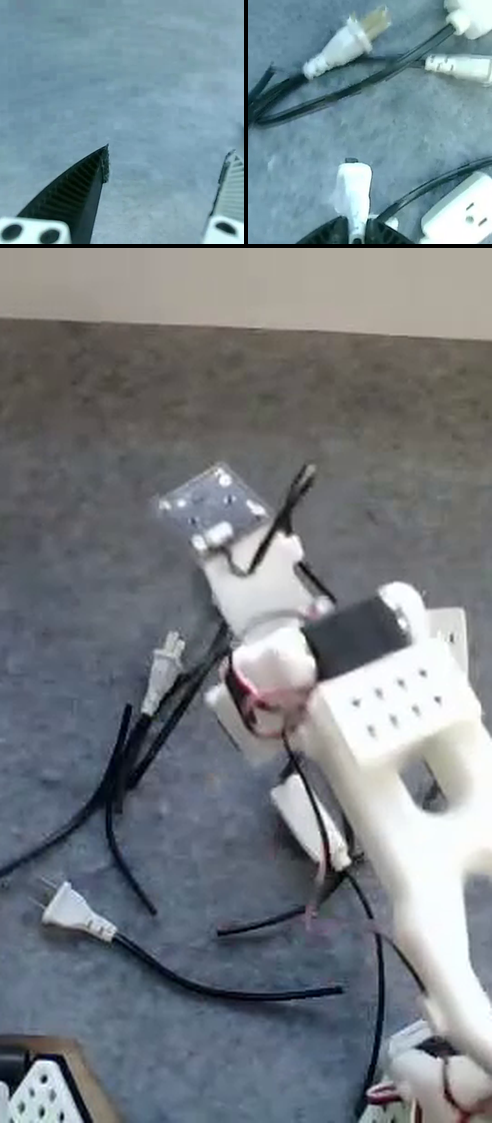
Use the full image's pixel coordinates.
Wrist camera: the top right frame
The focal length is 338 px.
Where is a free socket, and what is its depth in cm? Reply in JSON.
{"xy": [468, 213], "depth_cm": 19.6}
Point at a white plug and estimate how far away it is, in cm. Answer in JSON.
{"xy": [352, 188], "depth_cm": 13.5}
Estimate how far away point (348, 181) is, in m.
0.14
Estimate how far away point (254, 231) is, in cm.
20.8
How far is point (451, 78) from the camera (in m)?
0.20
